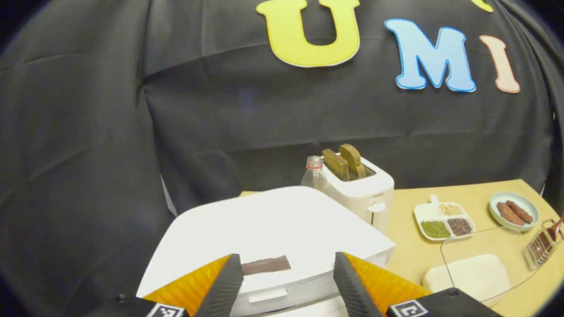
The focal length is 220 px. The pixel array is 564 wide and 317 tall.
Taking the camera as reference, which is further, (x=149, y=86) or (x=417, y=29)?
(x=149, y=86)

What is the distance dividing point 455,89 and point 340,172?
0.569 metres

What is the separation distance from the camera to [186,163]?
74.0 cm

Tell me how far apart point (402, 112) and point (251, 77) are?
49.0 cm

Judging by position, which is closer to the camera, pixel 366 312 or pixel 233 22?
pixel 366 312

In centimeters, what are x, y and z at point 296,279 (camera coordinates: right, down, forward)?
(1.1, 10.6, 14.0)

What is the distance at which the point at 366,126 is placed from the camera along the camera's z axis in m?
0.622

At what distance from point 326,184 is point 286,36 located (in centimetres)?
50.3

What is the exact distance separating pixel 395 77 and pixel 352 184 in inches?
16.57

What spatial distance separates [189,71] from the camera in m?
0.610

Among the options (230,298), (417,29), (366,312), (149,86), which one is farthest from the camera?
(149,86)

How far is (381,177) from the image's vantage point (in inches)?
16.57

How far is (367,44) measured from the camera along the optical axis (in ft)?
1.707

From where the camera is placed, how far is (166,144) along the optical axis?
2.353 ft

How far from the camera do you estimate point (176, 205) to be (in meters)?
0.817

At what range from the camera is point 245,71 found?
598mm

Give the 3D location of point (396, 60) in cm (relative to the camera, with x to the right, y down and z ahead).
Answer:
(35.1, -35.3, 52.3)

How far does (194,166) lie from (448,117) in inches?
37.31

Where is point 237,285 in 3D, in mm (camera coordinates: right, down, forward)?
(-32, 101, 123)

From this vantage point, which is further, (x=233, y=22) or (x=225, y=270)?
(x=233, y=22)

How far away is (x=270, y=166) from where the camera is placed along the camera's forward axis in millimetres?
714

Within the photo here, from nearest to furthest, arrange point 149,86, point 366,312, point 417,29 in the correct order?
1. point 366,312
2. point 417,29
3. point 149,86

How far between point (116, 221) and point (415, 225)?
911 millimetres
